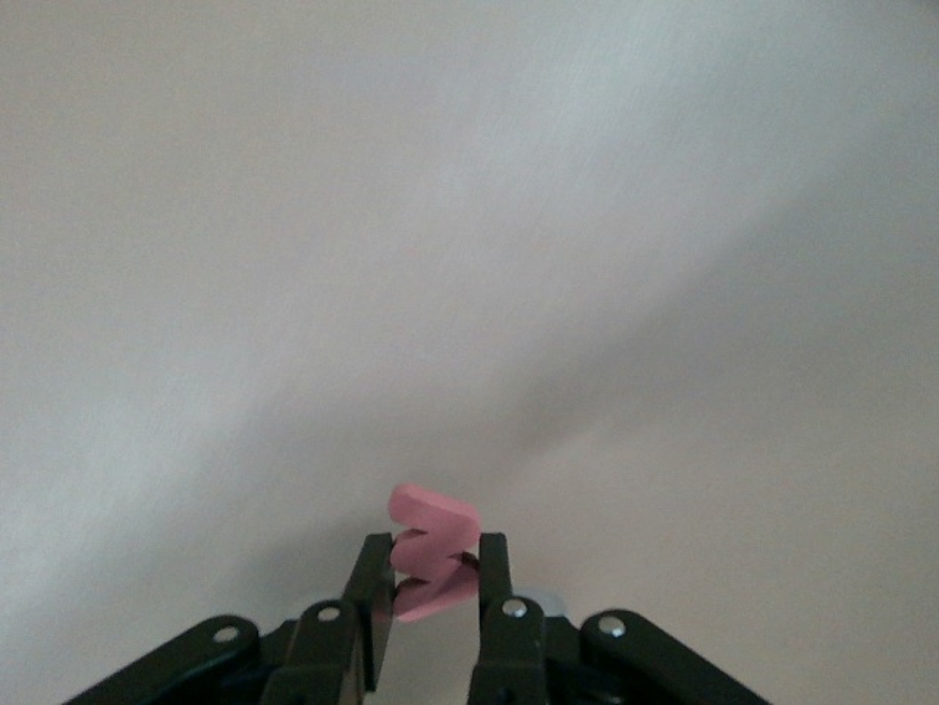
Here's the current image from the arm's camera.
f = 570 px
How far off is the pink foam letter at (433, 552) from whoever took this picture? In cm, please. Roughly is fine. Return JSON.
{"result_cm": 15}
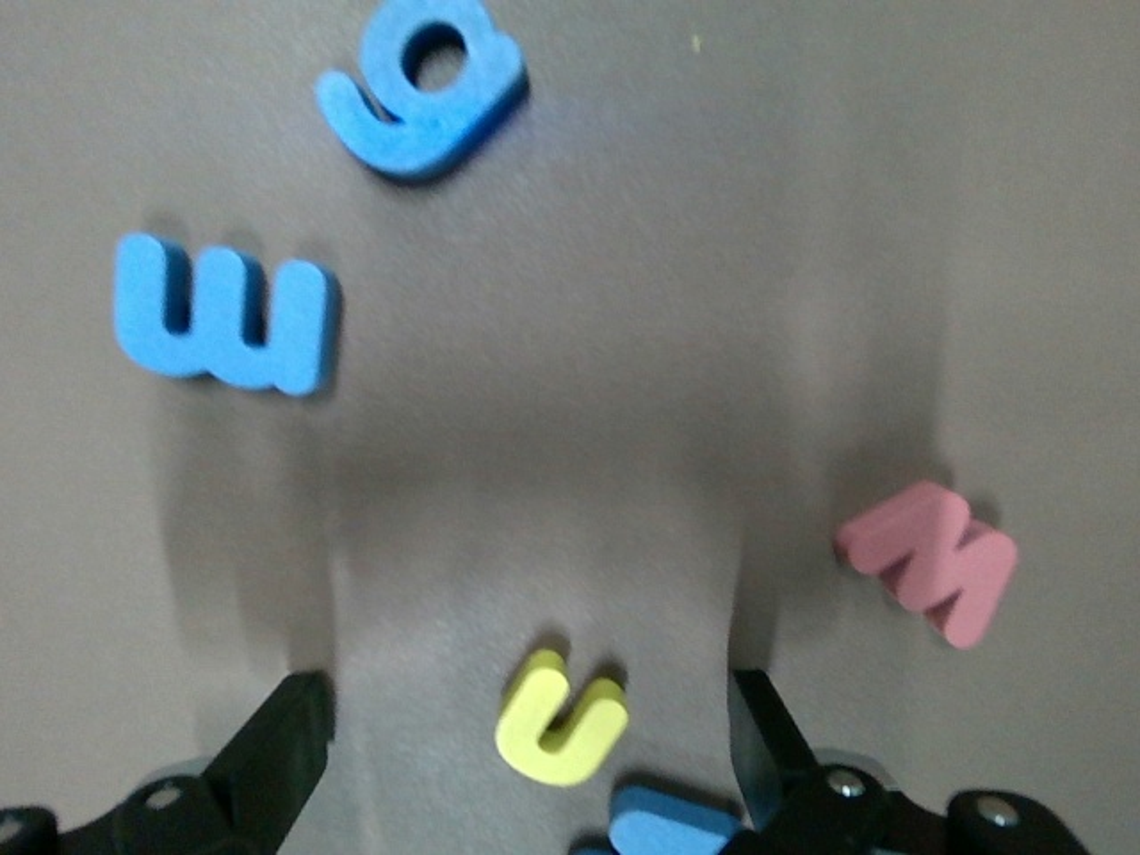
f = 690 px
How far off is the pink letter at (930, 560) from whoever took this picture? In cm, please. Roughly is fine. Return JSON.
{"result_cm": 14}
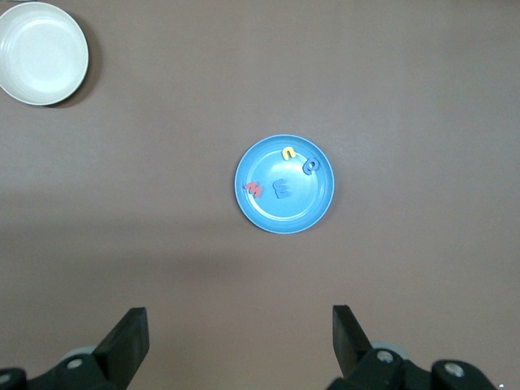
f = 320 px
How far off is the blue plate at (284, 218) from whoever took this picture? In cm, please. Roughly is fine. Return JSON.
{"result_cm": 65}
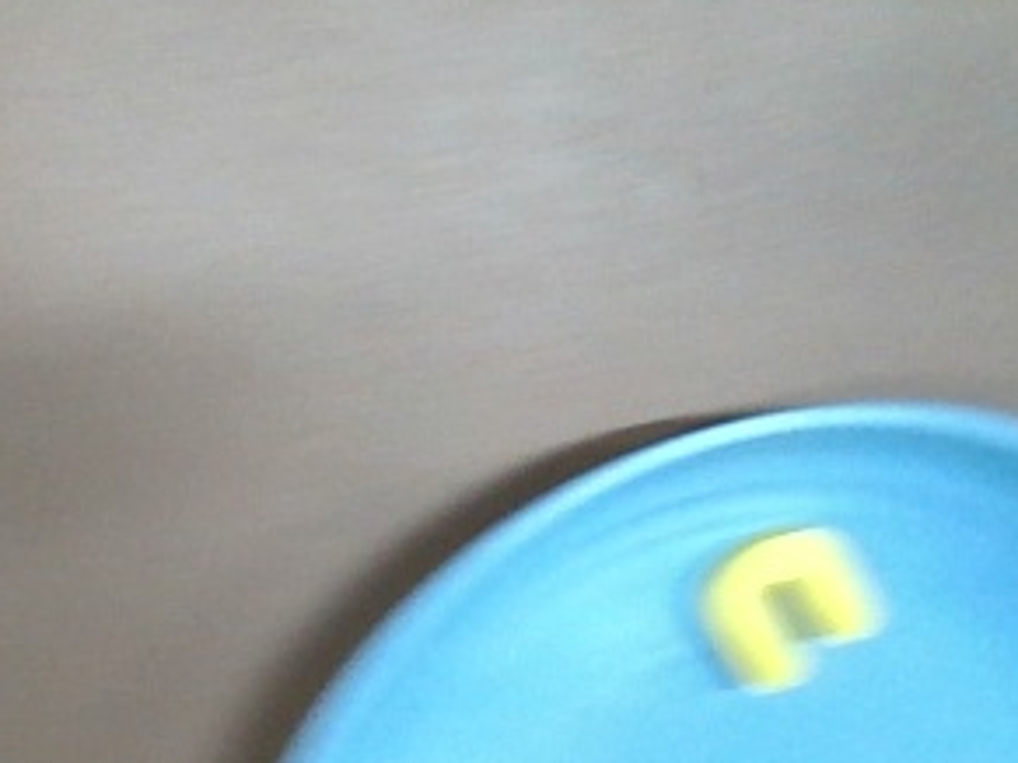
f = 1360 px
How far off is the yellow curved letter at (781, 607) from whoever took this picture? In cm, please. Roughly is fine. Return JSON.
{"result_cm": 23}
